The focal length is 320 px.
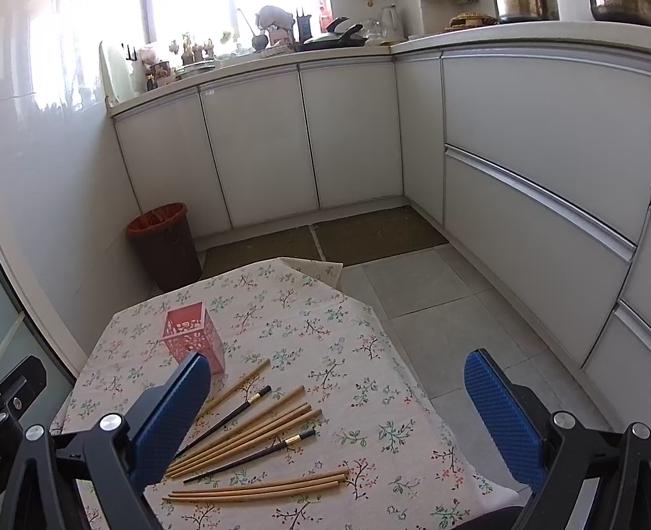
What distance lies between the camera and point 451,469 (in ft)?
0.978

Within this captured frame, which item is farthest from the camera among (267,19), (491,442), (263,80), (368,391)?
(267,19)

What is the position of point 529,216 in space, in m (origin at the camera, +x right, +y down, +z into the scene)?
(0.488, -0.118, 0.642)

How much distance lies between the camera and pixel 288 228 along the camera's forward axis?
1470mm

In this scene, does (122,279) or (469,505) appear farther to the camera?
(122,279)

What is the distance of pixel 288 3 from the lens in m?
1.373

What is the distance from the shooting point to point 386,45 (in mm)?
1270

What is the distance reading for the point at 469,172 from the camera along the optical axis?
0.863 m

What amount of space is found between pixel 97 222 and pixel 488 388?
117.4cm

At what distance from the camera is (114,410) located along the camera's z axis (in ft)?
1.392

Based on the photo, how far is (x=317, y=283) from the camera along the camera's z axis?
0.659 m

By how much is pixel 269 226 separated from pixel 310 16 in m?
1.209

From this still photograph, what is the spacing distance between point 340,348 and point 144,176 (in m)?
1.171

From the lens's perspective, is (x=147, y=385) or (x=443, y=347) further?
(x=443, y=347)

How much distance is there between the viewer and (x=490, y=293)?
92.2 cm

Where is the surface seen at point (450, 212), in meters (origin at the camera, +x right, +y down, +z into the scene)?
(0.441, -0.186, 1.054)

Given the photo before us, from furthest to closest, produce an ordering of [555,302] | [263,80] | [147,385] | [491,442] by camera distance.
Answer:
1. [263,80]
2. [555,302]
3. [491,442]
4. [147,385]

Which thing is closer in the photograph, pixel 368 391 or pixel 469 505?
pixel 469 505

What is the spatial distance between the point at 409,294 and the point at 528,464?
0.951 metres

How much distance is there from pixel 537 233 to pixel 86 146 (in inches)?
55.13

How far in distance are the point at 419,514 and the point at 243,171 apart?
128.6 cm

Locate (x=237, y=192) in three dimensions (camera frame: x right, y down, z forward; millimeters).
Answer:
(-382, -310, 1307)

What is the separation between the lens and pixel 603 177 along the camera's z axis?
0.388 metres
